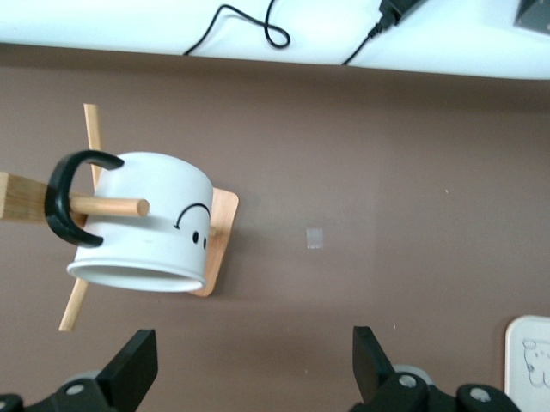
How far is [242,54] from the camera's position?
553 mm

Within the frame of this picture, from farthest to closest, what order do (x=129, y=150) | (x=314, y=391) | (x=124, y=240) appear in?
1. (x=129, y=150)
2. (x=314, y=391)
3. (x=124, y=240)

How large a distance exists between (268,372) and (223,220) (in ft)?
0.757

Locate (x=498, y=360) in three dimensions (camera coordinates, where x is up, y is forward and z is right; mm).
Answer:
(-218, 478, 319)

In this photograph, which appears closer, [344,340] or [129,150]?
[344,340]

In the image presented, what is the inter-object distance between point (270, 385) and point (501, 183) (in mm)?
465

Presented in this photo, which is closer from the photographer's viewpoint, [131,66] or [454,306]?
[454,306]

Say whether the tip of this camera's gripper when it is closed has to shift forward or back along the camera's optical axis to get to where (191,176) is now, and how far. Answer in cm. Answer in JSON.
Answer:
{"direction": "forward", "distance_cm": 8.2}

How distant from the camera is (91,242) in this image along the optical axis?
20.5 cm

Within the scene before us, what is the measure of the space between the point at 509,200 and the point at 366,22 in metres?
0.369

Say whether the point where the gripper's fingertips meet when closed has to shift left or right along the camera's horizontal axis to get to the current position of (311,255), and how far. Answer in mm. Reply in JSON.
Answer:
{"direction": "right", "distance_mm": 61}

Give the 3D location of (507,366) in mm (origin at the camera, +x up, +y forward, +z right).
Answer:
(-224, 472, 328)

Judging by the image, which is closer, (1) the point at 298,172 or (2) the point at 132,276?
(2) the point at 132,276

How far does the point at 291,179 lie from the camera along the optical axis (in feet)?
1.691

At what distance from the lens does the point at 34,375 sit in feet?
1.577

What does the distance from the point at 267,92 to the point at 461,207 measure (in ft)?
1.157

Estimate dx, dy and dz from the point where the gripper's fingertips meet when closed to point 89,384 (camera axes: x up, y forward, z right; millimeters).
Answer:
(6, -59, -50)

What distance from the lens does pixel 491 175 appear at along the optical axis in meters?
0.514

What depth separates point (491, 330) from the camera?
484mm

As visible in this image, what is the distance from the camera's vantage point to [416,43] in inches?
21.76

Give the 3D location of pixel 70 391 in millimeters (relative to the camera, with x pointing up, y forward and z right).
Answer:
(-56, 101, -64)

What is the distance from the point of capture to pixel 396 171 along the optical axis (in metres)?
0.516

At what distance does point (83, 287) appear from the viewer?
26.9 centimetres

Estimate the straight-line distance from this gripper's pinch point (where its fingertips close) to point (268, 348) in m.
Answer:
0.348

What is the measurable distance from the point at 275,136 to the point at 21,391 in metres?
0.528

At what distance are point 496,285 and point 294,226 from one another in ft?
1.030

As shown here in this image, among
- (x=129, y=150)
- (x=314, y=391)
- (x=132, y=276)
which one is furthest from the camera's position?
(x=129, y=150)
